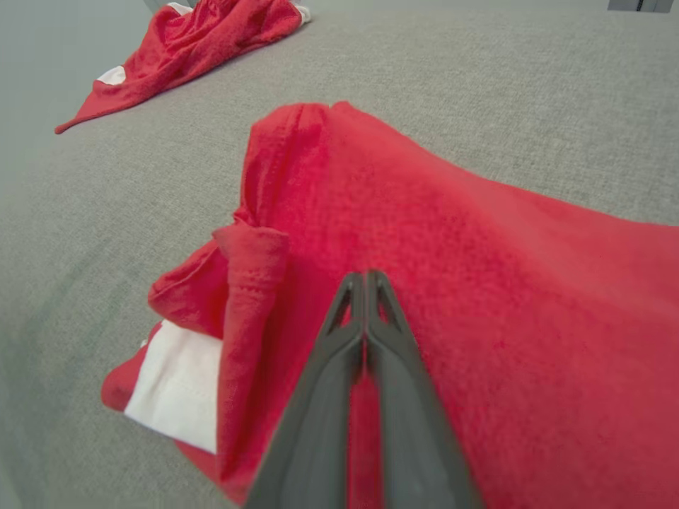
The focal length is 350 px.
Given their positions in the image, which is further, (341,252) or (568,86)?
(568,86)

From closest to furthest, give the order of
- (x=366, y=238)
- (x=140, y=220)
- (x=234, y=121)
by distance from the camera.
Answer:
1. (x=366, y=238)
2. (x=140, y=220)
3. (x=234, y=121)

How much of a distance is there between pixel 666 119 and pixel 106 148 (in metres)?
0.410

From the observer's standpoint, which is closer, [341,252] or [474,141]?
[341,252]

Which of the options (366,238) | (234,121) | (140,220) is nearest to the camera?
(366,238)

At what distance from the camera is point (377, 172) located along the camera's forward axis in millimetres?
126

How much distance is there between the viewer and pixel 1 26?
2.299 ft

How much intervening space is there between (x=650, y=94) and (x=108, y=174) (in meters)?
0.373

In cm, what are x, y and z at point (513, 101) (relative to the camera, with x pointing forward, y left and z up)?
(19.4, -9.9, 8.7)

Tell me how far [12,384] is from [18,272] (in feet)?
0.311

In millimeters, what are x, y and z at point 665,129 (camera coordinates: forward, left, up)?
(154, -154, 59)

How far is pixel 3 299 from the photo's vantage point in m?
0.256

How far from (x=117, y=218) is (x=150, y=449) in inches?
6.47

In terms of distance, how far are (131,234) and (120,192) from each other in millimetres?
55

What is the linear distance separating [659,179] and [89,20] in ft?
3.665

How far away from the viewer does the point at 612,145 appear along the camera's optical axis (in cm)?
15.7

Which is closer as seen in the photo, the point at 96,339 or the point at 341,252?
the point at 341,252

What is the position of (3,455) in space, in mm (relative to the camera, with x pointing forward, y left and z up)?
(189, 187, -112)

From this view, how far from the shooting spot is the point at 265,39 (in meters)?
0.347

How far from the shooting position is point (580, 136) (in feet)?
0.542

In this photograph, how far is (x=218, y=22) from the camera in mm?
340

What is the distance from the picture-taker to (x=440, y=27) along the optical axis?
0.279m

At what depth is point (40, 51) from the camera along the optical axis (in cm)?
76.4
